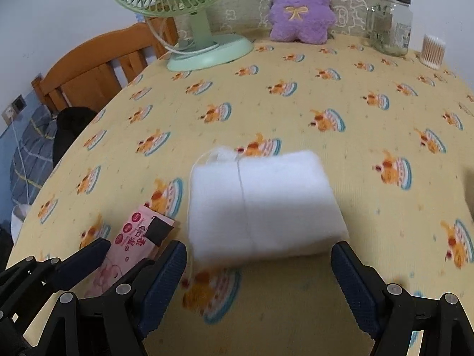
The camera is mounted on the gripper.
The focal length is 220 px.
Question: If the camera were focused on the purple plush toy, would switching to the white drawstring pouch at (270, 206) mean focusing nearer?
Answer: yes

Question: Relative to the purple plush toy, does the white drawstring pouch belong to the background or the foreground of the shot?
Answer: the foreground

